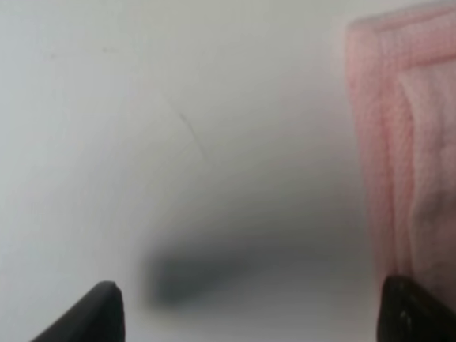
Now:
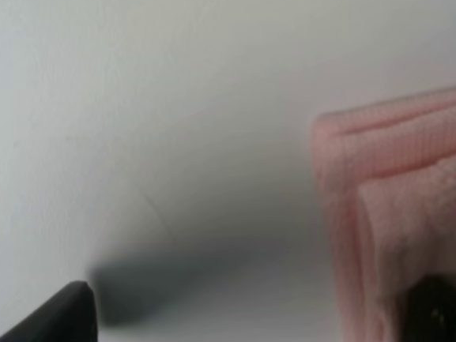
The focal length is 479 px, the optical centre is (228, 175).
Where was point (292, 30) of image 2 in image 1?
out of view
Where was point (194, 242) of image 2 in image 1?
[226, 161]
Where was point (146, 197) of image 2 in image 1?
[180, 112]
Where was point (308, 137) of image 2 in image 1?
[342, 44]
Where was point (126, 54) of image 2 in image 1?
out of view
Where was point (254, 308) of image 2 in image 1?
[286, 233]
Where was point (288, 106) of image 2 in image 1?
[323, 10]
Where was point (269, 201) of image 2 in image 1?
[302, 114]
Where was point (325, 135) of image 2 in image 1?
[359, 39]
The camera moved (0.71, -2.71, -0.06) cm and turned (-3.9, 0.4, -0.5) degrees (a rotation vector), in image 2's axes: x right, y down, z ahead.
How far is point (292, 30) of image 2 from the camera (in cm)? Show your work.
Match in image 1: out of view, so can't triangulate
Depth by eye ≈ 9.5 cm
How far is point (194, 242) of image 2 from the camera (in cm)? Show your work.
Match in image 1: (226, 161)
Lens distortion: small
Corrected for the turn = (226, 161) rotated by (3.9, -0.4, 0.5) degrees = (223, 128)
Parallax in y = 128 - 242 = -114 px
Pixels from centre = 128 - 175 = -47 px
Depth = (focal length × move down - pixels from centre × move ahead) / parallax = (479 × (-2.71) - (-47) × (-0.06)) / (-114) = (-1298.09 - 2.82) / (-114) = -1300.91 / (-114) = 11.4 cm
